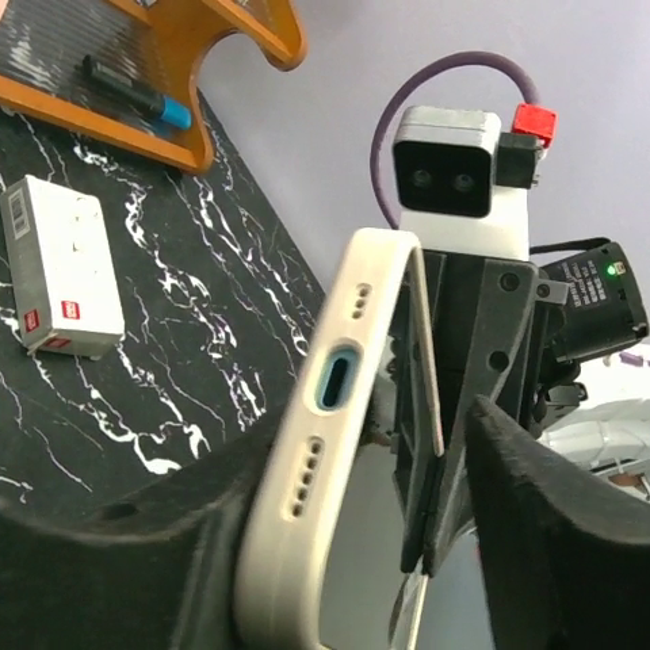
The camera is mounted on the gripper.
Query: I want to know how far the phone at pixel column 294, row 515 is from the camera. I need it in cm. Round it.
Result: I'd say 8 centimetres.
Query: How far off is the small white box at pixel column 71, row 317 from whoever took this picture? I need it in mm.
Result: 370 millimetres, roughly.
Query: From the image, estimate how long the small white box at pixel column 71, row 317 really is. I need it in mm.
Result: around 118 millimetres
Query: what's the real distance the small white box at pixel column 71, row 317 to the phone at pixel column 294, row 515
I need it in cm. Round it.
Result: Estimated: 35 centimetres.
